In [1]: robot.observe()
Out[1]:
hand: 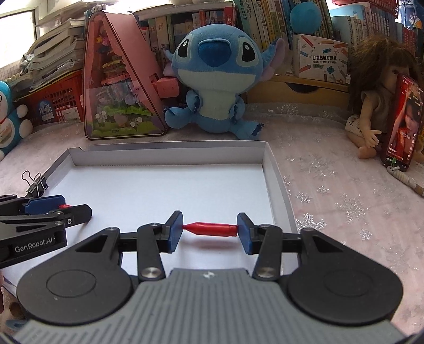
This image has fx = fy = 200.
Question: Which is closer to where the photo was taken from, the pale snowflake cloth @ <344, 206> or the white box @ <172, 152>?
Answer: the pale snowflake cloth

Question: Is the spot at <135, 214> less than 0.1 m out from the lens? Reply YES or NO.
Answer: NO

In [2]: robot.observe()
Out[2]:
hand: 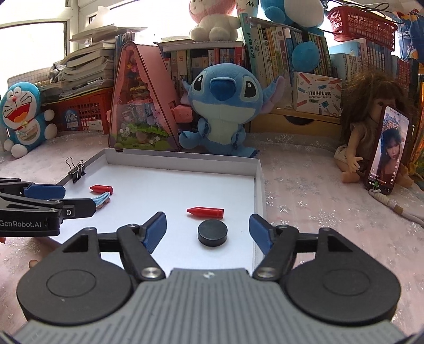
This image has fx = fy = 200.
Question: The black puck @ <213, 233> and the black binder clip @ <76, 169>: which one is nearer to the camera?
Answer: the black puck

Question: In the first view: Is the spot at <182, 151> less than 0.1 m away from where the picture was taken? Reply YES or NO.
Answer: NO

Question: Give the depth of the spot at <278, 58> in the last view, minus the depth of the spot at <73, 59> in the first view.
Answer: 0.098 m

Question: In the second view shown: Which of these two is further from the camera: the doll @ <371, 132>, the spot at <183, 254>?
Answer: the doll @ <371, 132>

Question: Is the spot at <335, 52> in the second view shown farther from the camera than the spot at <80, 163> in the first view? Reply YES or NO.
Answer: YES

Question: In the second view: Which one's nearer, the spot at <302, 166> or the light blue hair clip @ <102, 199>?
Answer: the light blue hair clip @ <102, 199>

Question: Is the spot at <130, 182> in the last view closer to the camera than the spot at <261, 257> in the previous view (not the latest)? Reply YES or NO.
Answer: NO

